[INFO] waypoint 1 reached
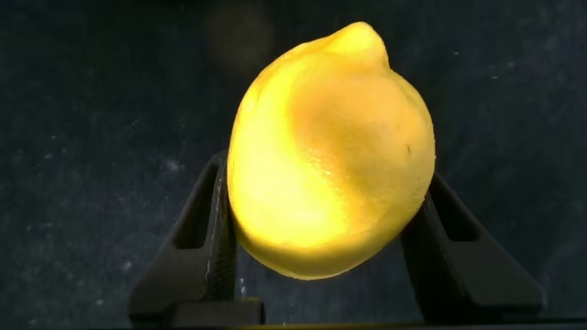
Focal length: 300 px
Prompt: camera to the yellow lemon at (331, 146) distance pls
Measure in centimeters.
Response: about 7.3 centimetres

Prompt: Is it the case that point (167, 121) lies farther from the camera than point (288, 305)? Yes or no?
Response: no

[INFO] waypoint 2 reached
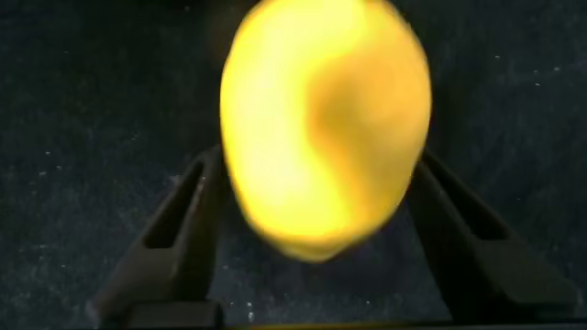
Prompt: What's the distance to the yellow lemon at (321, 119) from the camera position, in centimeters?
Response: about 6.7 centimetres

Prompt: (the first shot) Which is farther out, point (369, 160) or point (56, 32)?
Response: point (56, 32)

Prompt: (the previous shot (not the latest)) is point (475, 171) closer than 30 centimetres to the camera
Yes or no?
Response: yes

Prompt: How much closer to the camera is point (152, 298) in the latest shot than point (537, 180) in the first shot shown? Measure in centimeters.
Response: 11.9 centimetres

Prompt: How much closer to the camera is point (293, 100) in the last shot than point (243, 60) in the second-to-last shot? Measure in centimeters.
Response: 6.6 centimetres

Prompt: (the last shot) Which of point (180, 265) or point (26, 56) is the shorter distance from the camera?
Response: point (180, 265)

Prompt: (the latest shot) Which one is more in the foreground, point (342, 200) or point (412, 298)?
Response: point (342, 200)

